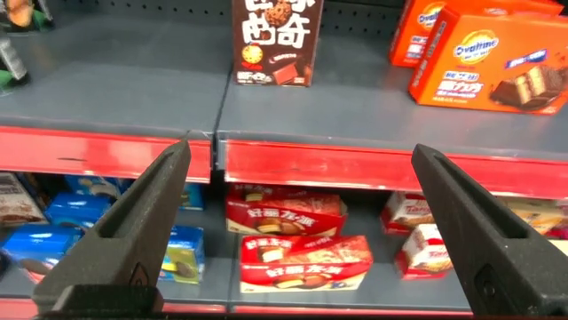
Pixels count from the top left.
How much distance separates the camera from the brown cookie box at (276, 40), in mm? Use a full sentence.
Relative to the camera, the brown cookie box at (276, 40) sits at a depth of 280 mm.
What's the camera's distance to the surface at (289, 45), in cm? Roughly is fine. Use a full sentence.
From the viewpoint of this photo, the surface at (289, 45) is 28 cm away.
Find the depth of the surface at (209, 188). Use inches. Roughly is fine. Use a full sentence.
Looking through the camera, the surface at (209, 188) is about 27 in away.
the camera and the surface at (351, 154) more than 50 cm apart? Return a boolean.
false
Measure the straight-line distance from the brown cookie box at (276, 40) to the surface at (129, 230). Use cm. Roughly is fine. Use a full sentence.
The direct distance between the brown cookie box at (276, 40) and the surface at (129, 230) works out to 24 cm.
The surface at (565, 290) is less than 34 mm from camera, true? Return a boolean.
false
